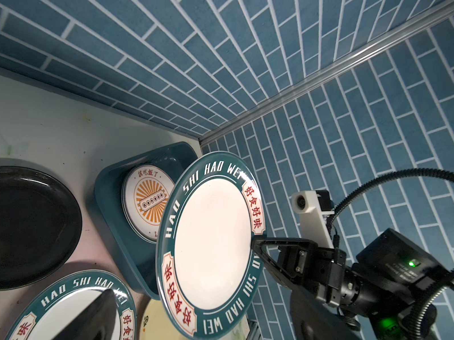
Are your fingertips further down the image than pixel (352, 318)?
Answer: no
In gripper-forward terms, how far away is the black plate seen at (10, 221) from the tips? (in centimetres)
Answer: 14.8
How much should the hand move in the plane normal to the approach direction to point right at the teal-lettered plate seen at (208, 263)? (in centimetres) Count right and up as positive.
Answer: (0.9, -7.9)
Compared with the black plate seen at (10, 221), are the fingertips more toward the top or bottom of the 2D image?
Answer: bottom
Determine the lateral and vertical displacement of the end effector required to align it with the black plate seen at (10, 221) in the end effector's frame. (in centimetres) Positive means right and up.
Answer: (-25.1, -6.3)
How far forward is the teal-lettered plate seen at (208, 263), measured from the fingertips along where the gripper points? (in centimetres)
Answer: 9.1
